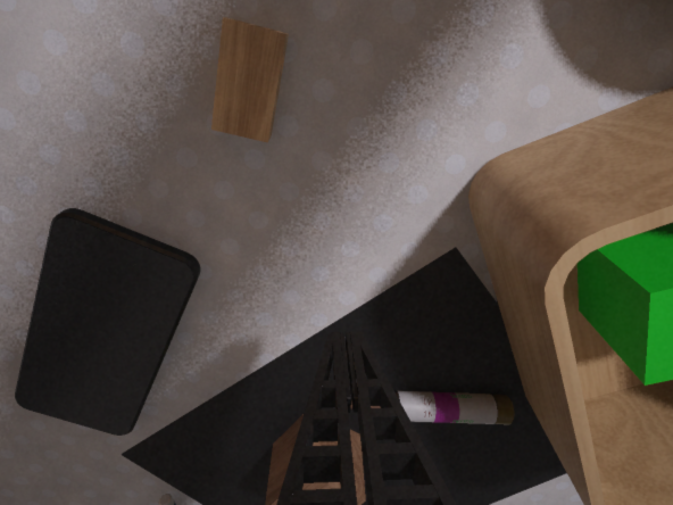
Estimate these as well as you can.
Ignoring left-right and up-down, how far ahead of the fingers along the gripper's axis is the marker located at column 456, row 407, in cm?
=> The gripper's remaining advance to be level with the marker located at column 456, row 407 is 5.8 centimeters.
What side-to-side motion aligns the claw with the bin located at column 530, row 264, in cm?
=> With respect to the gripper tips, the lateral displacement of the bin located at column 530, row 264 is 6.3 centimeters to the right.
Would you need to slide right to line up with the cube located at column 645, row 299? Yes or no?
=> Yes
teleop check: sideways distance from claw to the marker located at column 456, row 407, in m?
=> The left/right gap between the gripper fingers and the marker located at column 456, row 407 measures 0.074 meters to the right.
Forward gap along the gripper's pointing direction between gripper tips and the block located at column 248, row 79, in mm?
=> Depth-wise, along the approach, the block located at column 248, row 79 lies in front of the fingers by 60 millimeters.
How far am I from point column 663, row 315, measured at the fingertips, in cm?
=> The gap from the gripper tips to point column 663, row 315 is around 12.8 centimeters.
